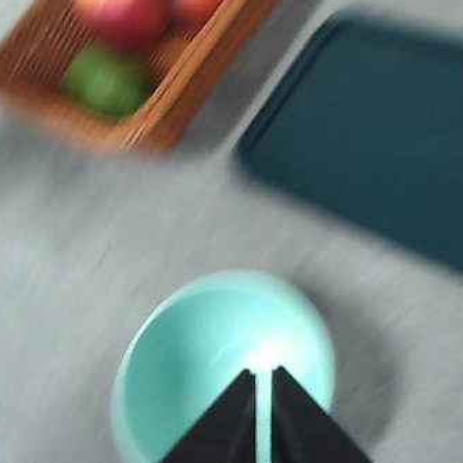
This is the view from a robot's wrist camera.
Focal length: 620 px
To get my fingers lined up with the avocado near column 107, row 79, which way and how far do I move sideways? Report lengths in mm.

left 116 mm

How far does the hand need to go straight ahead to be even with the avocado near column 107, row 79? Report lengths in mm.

383 mm

